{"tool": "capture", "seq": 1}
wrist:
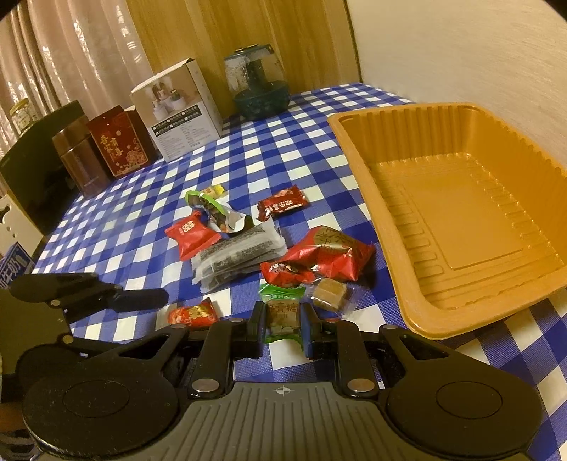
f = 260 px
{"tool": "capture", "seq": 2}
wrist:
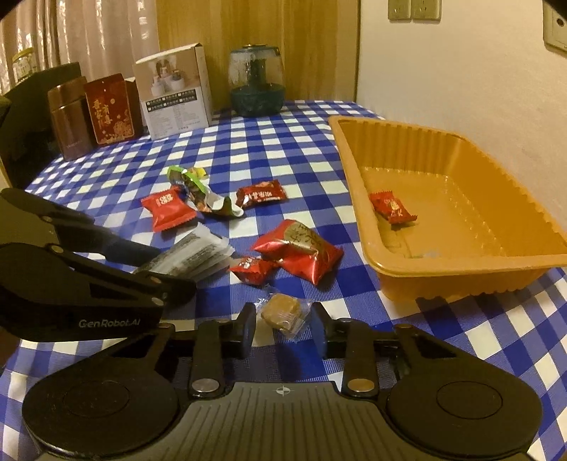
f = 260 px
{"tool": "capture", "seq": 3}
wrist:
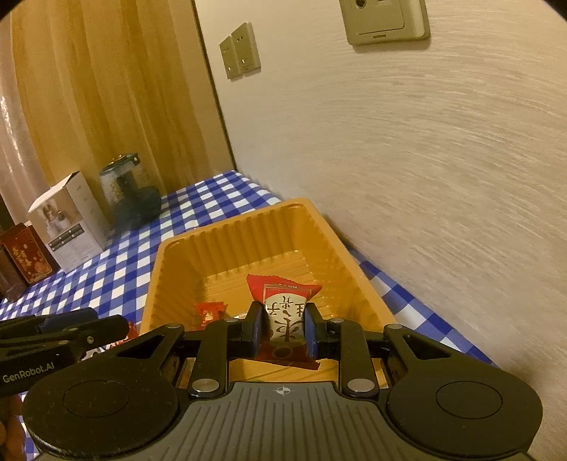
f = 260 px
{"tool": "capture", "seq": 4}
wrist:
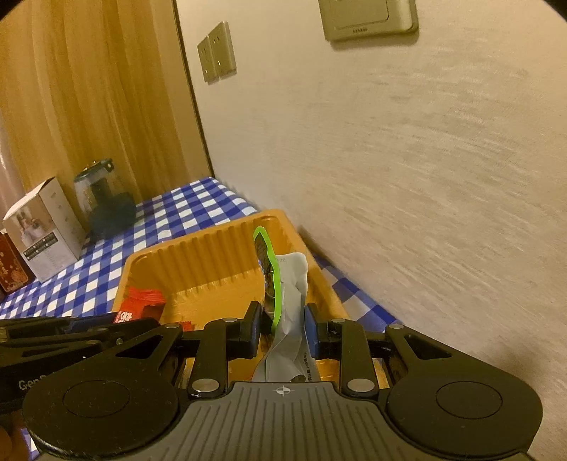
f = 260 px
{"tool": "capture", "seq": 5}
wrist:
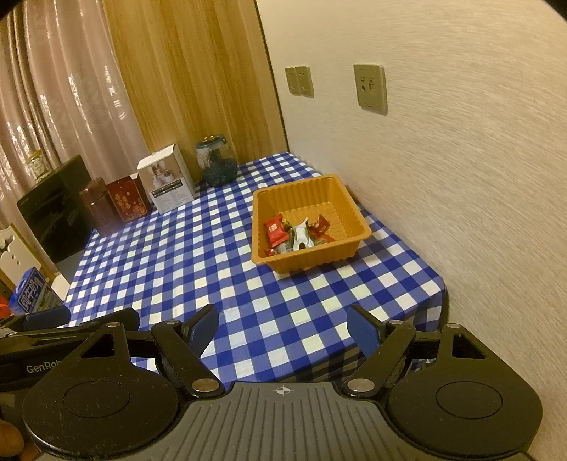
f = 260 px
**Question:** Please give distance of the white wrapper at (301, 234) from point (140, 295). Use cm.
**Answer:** 39

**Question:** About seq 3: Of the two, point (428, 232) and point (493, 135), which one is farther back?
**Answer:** point (428, 232)

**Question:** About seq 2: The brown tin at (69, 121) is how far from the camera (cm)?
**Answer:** 41

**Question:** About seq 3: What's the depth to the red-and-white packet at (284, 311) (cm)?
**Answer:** 13

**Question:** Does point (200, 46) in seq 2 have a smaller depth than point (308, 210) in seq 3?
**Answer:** No.

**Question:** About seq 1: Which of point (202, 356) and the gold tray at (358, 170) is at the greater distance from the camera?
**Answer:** gold tray at (358, 170)

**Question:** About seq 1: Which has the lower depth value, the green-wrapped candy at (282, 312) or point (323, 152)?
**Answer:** green-wrapped candy at (282, 312)

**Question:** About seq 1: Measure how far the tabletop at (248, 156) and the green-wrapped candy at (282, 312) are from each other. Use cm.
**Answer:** 33

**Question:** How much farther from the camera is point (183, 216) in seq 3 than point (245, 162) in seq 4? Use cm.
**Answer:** 10

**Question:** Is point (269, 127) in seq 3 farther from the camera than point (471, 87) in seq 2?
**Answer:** Yes.

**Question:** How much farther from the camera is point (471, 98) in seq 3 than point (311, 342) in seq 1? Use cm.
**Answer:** 3

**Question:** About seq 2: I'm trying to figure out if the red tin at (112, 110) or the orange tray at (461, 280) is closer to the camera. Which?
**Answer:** orange tray

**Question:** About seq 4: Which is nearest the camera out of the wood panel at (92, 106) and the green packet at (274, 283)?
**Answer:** green packet

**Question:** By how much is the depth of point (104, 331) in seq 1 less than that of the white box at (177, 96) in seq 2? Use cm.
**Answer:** 21

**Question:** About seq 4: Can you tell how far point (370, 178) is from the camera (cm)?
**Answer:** 21

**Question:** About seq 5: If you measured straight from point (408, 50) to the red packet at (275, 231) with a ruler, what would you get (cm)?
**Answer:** 41

